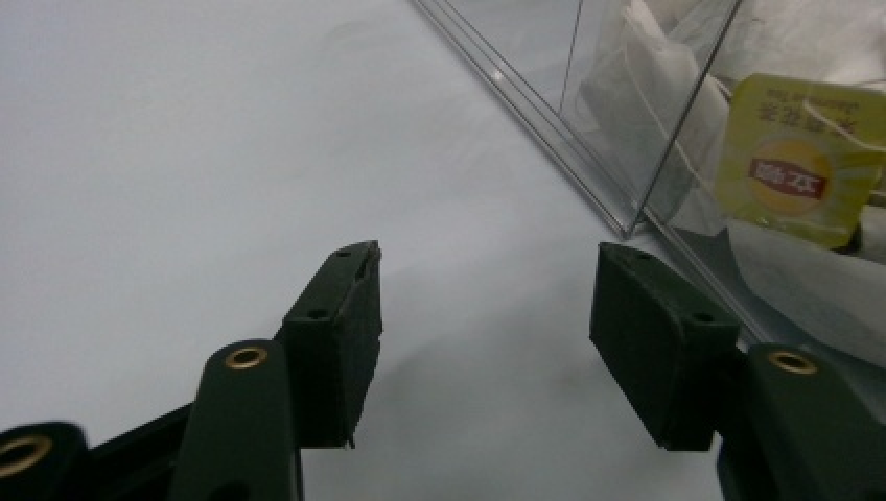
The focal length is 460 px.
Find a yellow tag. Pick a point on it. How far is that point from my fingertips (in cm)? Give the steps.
Where the fingertips would meet: at (482, 280), depth: about 11.4 cm
Yellow tag: at (803, 149), depth: about 8.6 cm
Ahead = object depth - fingertip depth = 8.6 - 11.4 = -2.8 cm
Right of the fingertips: about 5.9 cm
Down from the fingertips: about -2.7 cm
Total distance = sqrt(ahead^2 + right^2 + down^2) = sqrt((-2.8)^2 + 5.9^2 + (-2.7)^2) = 7.1 cm
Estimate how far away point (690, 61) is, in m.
0.11
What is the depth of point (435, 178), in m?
0.16
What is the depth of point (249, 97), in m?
0.19
